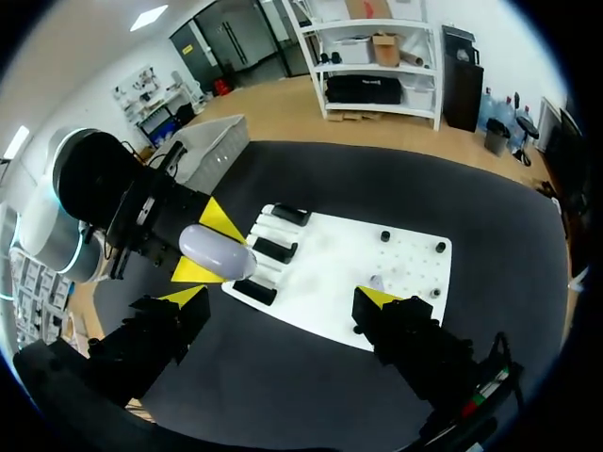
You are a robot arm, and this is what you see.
what depth is the board at column 330, row 255 at
Measure in centimetres. Number only.
25.3
Work out how far the board at column 330, row 255 is from the case at column 218, row 249. Measure in centimetres. Number only.
17.5
Okay, how far behind the case at column 218, row 249 does pixel column 425, row 104 sit (centimetres)? Number only.
113.4
What distance separates pixel column 138, row 99 from pixel column 350, row 317 (centimetres)? Number only.
472.6
Ranking pixel column 350, row 317 and pixel column 164, row 137 by distance from the camera, which comes out farther?
pixel column 164, row 137
Between pixel column 380, row 201 and pixel column 138, row 99, how much farther out is the latter (centimetres)? Number only.
233.9
Give me the range from the camera to pixel column 346, row 210. Measure in centimetres. Number only.
29.1
Guess how far pixel column 288, row 234 is from the lens. Measure in centimetres. Number only.
29.2
